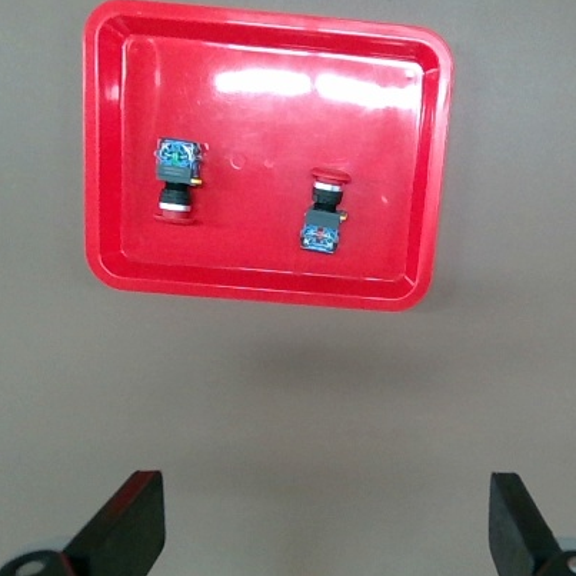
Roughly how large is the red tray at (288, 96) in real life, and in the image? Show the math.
Physical size ≈ 33.1 cm
Edge pixels: (84, 140), (441, 174)
Apparent size = sqrt((441 - 84)^2 + (174 - 140)^2) = 359 px
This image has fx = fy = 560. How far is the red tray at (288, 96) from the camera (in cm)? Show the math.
Distance = focal length * physical size / apparent size = 560 * 33.1 / 359 = 51.6 cm
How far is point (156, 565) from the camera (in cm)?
62.7
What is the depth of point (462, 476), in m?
0.61
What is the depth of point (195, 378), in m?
0.58
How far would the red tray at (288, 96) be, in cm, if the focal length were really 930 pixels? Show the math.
Distance = focal length * physical size / apparent size = 930 * 33.1 / 359 = 85.7 cm
